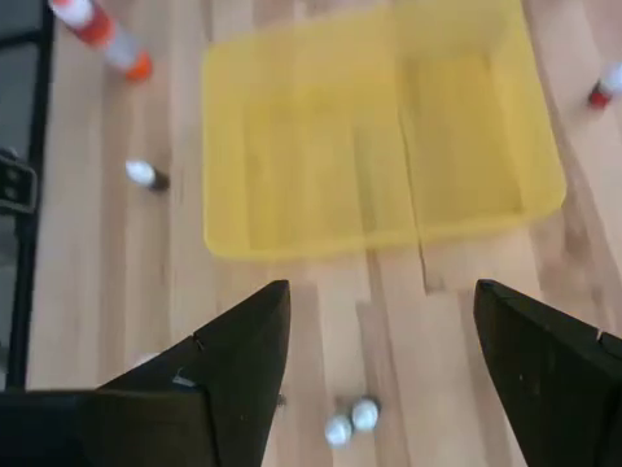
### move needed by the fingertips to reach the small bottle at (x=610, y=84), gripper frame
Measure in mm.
Right: 188 mm, then up: 49 mm, then forward: 245 mm

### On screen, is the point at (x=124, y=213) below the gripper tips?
No

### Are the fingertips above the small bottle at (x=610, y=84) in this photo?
No

